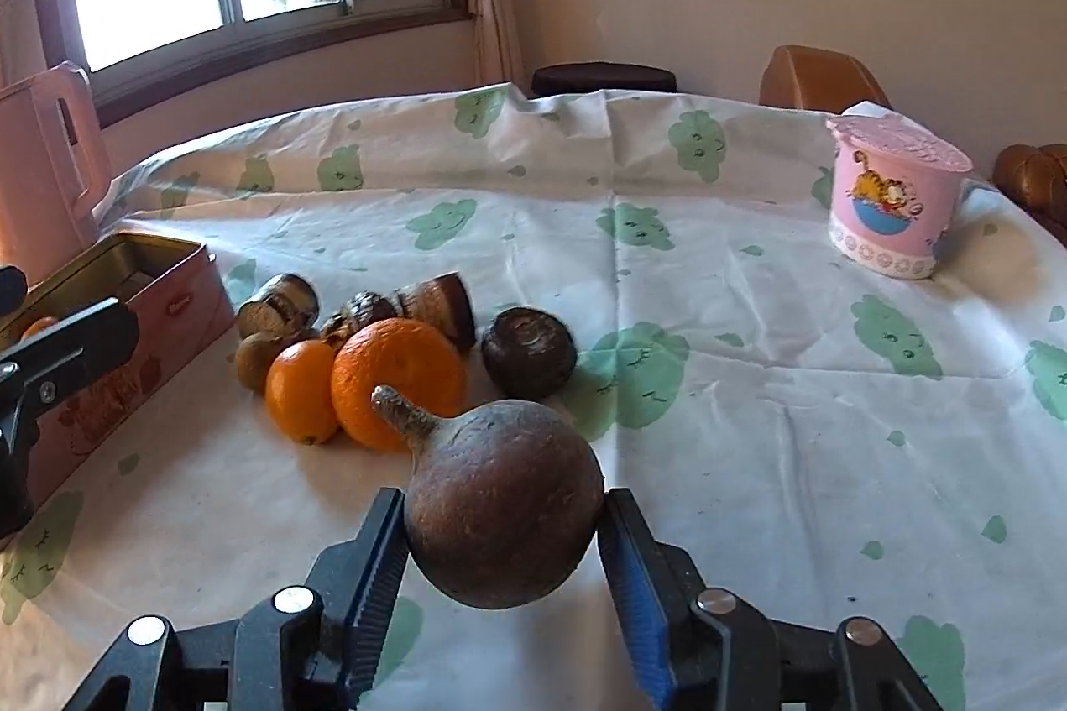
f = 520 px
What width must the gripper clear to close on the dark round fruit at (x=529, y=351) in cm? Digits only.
3.6
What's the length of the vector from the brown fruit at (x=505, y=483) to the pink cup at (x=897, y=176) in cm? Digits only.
28.8
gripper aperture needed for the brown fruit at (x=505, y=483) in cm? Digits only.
4.0
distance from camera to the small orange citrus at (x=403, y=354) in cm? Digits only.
16.7
